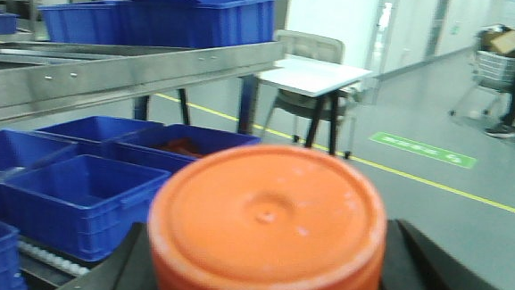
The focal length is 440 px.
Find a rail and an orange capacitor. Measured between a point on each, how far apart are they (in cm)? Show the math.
Rail: pixel (112, 74), depth: about 94.3 cm
Orange capacitor: pixel (268, 238), depth: about 7.8 cm
Offset in the image plane: about 34.8 cm
Depth offset = 94.3 - 7.8 = 86.5 cm
Straight-line distance = sqrt(offset in the image plane^2 + depth offset^2) = sqrt(34.8^2 + 86.5^2) = 93.2 cm
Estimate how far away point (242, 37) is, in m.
1.354
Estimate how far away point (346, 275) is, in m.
0.070
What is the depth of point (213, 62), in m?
1.240
